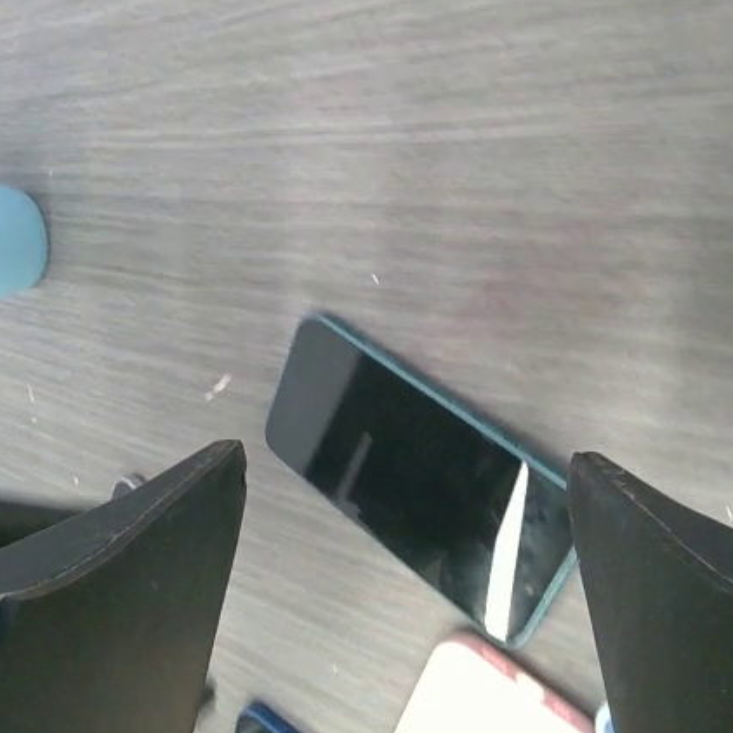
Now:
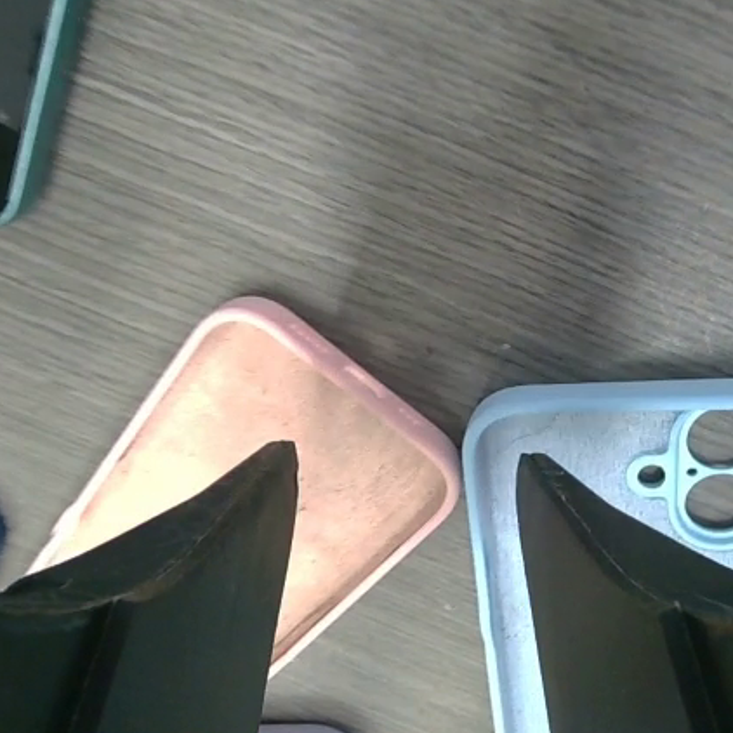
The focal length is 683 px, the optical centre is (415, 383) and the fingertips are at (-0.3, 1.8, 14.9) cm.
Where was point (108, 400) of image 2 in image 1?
[394, 696]
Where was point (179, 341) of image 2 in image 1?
[425, 660]
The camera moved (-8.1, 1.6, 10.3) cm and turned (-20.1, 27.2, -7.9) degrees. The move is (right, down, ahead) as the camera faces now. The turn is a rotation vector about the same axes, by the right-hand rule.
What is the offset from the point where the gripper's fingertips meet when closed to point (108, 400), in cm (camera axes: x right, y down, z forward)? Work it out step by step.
In image 1: (394, 696)
Lens distortion: small
Without the rotation = (394, 696) rotated by (20.1, -27.2, 7.9) degrees = (24, 429)
Disparity in x = 24 - 108 = -84 px
Pixels from centre = 24 - 415 = -391 px
Depth = (focal length * move right - pixels from centre * move ahead) / disparity = (683 * (-8.1) - (-391) * 10.3) / (-84) = (-5532.3 - (-4027.3)) / (-84) = -1505 / (-84) = 17.9 cm
Right of the camera = (x - centre x) * depth / focal length = (108 - 415) * 17.9 / 683 = -8.0 cm
Down from the camera = (y - centre y) * depth / focal length = (400 - 383) * 17.9 / 683 = 0.4 cm
Offset = (right, down, depth) - fingertips = (-8.0, 0.4, 17.9) - (-0.3, 1.8, 14.9) = (-7.7, -1.4, 3.0) cm
Between the fingers? no
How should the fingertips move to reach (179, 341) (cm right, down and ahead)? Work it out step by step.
In image 1: (425, 660)
Lens distortion: small
Without the rotation = (425, 660) rotated by (20.1, -27.2, 7.9) degrees = (62, 395)
Disparity in x = 62 - 179 = -117 px
Pixels from centre = 62 - 415 = -353 px
Depth = (focal length * move right - pixels from centre * move ahead) / disparity = (683 * (-8.1) - (-353) * 10.3) / (-117) = (-5532.3 - (-3635.9)) / (-117) = -1896.4 / (-117) = 16.2 cm
Right of the camera = (x - centre x) * depth / focal length = (179 - 415) * 16.2 / 683 = -5.6 cm
Down from the camera = (y - centre y) * depth / focal length = (341 - 383) * 16.2 / 683 = -1.0 cm
Offset = (right, down, depth) - fingertips = (-5.6, -1.0, 16.2) - (-0.3, 1.8, 14.9) = (-5.3, -2.8, 1.3) cm
Between the fingers? no
